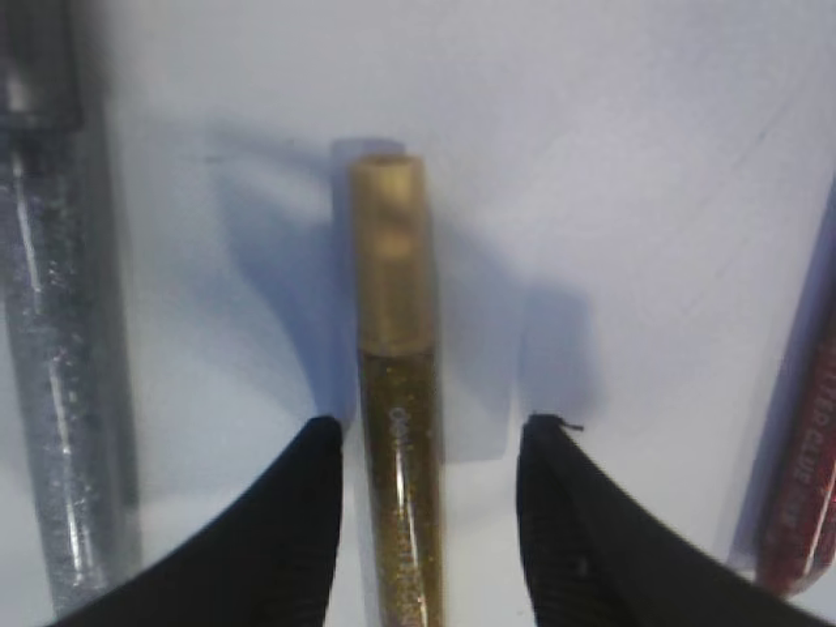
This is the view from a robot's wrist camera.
How much do the fingers need to go left or right to get in line with the gold glitter glue tube located at 395,392?
Answer:
0.6 cm to the left
In order to align with the silver tube located at 60,367, should the arm translate left or right?
Answer:
left
Vertical misalignment, gripper frame, to the gold glitter glue tube located at 395,392: how much and which way?
Answer:
1.7 cm up
up or down in the cam view to aim at the silver tube located at 60,367
Answer:
up
